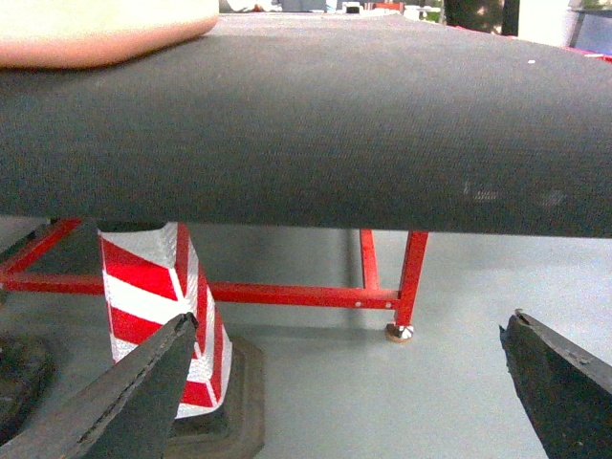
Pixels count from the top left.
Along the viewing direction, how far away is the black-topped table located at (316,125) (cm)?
18.8 centimetres

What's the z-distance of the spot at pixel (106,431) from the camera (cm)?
6.8 centimetres

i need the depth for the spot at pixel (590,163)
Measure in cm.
18.2 centimetres

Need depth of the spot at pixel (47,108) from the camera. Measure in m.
0.193 metres

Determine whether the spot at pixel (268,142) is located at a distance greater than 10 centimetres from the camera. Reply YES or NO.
YES

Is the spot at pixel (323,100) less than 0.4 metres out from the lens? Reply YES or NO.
YES

